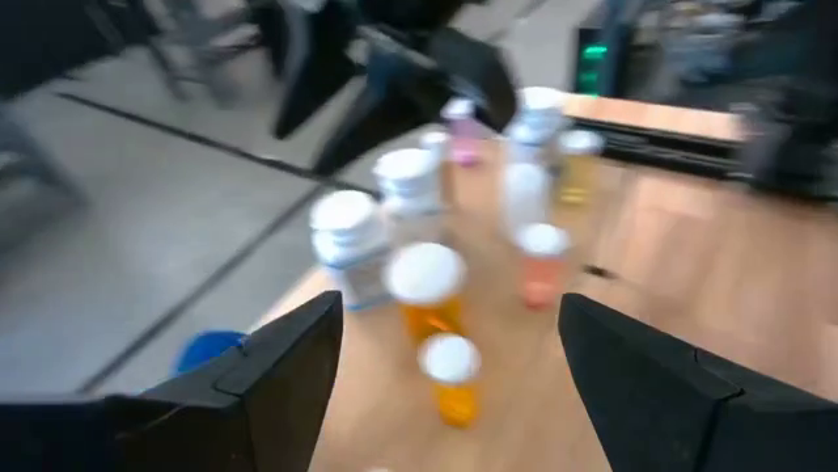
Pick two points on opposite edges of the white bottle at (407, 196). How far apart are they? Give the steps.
True size ≈ 4.2 cm
Edge pixels: (384, 199), (440, 193)
Apparent size = √((440 − 384)² + (199 − 193)²) = 56 px
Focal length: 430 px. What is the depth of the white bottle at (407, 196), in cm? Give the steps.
Distance = focal length × true size ÷ apparent size = 430 × 4.2 ÷ 56 = 32.2 cm
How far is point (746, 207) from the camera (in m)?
0.54
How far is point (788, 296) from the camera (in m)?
0.44
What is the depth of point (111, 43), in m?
3.93
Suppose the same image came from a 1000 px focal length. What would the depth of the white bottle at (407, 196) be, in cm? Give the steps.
Distance = focal length × true size ÷ apparent size = 1000 × 4.2 ÷ 56 = 75.0 cm
